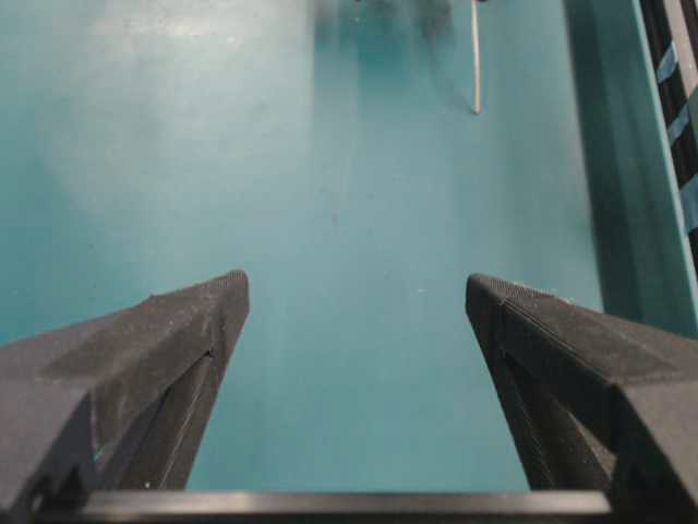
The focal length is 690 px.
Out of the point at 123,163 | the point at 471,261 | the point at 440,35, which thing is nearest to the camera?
the point at 471,261

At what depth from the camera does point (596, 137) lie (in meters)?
0.286

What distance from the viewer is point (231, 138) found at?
289 mm

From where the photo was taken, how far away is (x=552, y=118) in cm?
29.1

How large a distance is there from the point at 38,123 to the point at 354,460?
0.193 meters

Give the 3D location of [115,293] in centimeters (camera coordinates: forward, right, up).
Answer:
(25.9, -8.3, -1.3)

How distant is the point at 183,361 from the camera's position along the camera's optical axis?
0.410 ft

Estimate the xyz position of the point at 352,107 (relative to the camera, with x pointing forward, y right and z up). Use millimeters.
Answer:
(295, 7, 64)

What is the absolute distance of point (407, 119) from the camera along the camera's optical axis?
292 millimetres

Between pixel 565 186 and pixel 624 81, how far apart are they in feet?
0.205

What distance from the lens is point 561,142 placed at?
285 millimetres

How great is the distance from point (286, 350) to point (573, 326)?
0.144 metres

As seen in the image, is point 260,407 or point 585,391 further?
point 260,407

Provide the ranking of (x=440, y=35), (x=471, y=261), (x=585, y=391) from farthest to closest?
(x=440, y=35)
(x=471, y=261)
(x=585, y=391)

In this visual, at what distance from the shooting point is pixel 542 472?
0.126 m

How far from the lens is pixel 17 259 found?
26.6 cm

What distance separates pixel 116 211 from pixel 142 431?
0.536 ft

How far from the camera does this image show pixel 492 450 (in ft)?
0.757

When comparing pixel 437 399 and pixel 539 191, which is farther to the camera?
pixel 539 191

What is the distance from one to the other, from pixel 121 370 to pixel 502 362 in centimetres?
8.2

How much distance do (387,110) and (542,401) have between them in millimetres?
183

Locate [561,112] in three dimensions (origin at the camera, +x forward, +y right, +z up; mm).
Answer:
(292, 94, 61)

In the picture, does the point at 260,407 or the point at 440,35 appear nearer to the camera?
the point at 260,407
